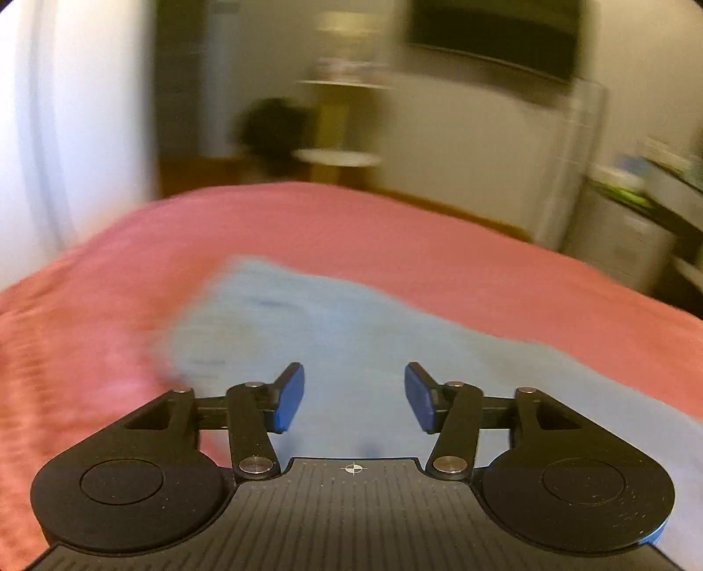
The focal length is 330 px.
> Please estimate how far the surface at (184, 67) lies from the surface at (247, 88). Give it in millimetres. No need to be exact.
604mm
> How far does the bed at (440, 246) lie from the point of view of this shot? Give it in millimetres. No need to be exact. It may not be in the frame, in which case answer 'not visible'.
476mm
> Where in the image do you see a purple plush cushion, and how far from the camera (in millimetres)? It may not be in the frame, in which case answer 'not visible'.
not visible
